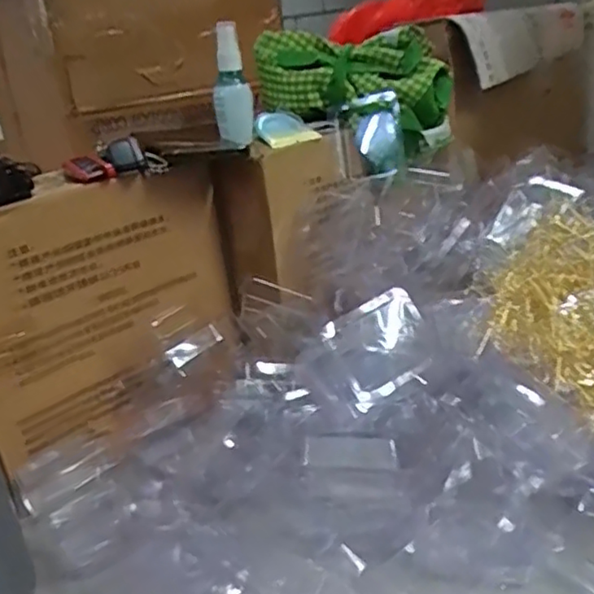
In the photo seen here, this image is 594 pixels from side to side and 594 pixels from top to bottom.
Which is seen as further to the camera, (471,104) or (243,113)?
(471,104)

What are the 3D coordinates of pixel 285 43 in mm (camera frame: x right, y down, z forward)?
(-13, -289, 725)

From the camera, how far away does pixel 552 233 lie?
493 millimetres

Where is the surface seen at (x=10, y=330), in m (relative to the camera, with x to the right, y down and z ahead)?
(-0.248, 0.029, 0.551)

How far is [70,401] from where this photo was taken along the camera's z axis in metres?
0.60

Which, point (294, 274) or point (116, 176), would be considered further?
point (294, 274)

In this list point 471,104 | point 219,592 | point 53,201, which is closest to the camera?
point 219,592

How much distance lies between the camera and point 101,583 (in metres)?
0.50

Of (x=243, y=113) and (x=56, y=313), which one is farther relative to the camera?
(x=243, y=113)

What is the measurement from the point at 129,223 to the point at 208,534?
29.3cm

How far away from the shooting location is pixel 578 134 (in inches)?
39.97

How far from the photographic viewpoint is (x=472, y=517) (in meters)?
0.49

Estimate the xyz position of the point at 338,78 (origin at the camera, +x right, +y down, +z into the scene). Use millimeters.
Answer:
(46, -244, 711)

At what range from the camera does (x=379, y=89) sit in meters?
0.70

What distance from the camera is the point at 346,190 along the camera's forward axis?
704 millimetres

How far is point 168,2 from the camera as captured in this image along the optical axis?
0.85 metres

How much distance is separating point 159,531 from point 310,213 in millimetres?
344

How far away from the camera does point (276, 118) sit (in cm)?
73.8

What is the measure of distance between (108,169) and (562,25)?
2.154 feet

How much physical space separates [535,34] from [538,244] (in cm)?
47.9

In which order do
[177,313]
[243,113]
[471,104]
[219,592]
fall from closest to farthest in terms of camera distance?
[219,592], [177,313], [243,113], [471,104]

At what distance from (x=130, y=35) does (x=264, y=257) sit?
391 millimetres

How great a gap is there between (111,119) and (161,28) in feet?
0.47
